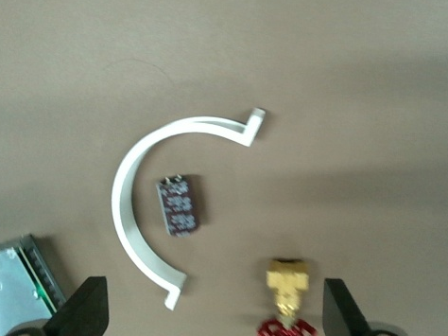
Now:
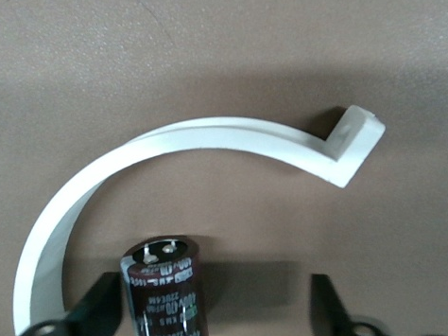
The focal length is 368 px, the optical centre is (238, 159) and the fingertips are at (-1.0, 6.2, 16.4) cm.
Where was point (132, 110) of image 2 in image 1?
[158, 116]
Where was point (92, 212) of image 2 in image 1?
[143, 165]
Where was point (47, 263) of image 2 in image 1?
[125, 189]
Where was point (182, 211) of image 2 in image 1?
[184, 162]
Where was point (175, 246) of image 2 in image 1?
[181, 178]
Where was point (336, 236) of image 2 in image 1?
[254, 170]
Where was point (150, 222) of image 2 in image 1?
[170, 168]
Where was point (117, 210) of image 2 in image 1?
[155, 163]
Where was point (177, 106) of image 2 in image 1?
[177, 113]
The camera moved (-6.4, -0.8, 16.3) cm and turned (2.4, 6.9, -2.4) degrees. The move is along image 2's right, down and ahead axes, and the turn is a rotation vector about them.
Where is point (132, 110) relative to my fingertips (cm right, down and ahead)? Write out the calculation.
Match in image 1: (158, 116)
Lens distortion: small
Without the rotation = (158, 116) rotated by (-2.4, -6.9, 2.4) degrees = (112, 126)
Parallax in x = 112 - 132 = -20 px
Pixels from centre = 112 - 238 = -126 px
Depth = (focal length * move right - pixels from centre * move ahead) / parallax = (368 * (-6.4) - (-126) * 16.3) / (-20) = (-2355.2 - (-2053.8)) / (-20) = -301.4 / (-20) = 15.1 cm
Right of the camera = (x - centre x) * depth / focal length = (132 - 238) * 15.1 / 368 = -4.3 cm
Down from the camera = (y - centre y) * depth / focal length = (110 - 159) * 15.1 / 368 = -2.0 cm
Offset = (right, down, depth) - fingertips = (-4.3, -2.0, 15.1) - (-1.0, 6.2, 16.4) = (-3.3, -8.2, -1.3) cm
Between the fingers? no
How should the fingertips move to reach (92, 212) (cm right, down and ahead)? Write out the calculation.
Match in image 1: (143, 165)
Lens distortion: small
Without the rotation = (143, 165) rotated by (-2.4, -6.9, 2.4) degrees = (93, 176)
Parallax in y = 176 - 212 = -36 px
Pixels from centre = 176 - 159 = 17 px
Depth = (focal length * move down - pixels from centre * move ahead) / parallax = (368 * (-0.8) - 17 * 16.3) / (-36) = (-294.4 - 277.1) / (-36) = -571.5 / (-36) = 15.9 cm
Right of the camera = (x - centre x) * depth / focal length = (92 - 238) * 15.9 / 368 = -6.3 cm
Down from the camera = (y - centre y) * depth / focal length = (212 - 159) * 15.9 / 368 = 2.3 cm
Offset = (right, down, depth) - fingertips = (-6.3, 2.3, 15.9) - (-1.0, 6.2, 16.4) = (-5.3, -3.9, -0.5) cm
Between the fingers? no
